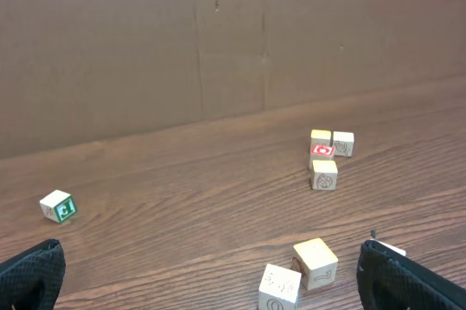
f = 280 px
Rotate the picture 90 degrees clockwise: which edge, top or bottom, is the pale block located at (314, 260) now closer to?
Bottom.
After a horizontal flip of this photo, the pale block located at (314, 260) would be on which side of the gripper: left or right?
Left.
